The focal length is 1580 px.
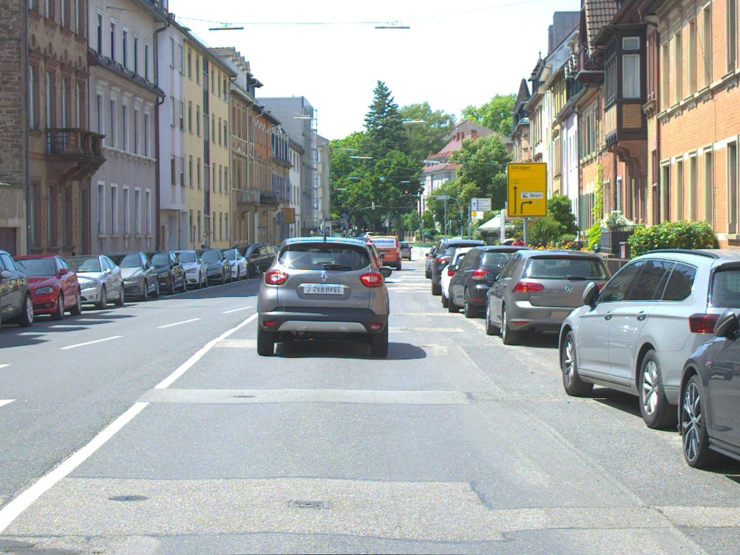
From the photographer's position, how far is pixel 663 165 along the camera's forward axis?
47196mm

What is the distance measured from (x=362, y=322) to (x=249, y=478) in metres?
10.2

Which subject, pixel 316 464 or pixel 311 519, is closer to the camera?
pixel 311 519

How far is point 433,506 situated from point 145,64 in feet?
189

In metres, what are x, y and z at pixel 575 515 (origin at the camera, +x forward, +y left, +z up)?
(8.74, -1.13, -1.30)

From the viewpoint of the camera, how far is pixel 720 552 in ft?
25.4

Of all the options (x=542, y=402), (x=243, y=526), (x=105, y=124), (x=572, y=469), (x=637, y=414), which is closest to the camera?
(x=243, y=526)

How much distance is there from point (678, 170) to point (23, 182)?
18783 millimetres

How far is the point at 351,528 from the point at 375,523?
0.60 feet

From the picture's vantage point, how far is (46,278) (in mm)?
32975

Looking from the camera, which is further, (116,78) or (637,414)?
(116,78)

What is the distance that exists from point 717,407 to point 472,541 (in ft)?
9.24

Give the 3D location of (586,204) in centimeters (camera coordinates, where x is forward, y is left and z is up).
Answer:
(6951, -947, 319)

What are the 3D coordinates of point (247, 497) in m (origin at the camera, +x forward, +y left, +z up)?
(9.16, 0.71, -1.27)

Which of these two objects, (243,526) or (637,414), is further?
(637,414)

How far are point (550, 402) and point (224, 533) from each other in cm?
726

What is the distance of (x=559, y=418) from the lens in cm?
1343

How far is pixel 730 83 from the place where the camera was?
34564 mm

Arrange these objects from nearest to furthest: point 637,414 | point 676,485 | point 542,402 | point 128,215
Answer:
point 676,485 → point 637,414 → point 542,402 → point 128,215

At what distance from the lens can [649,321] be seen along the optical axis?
525 inches

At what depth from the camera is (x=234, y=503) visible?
8911 mm

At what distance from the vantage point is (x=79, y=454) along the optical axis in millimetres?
10944

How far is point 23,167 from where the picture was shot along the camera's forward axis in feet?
157
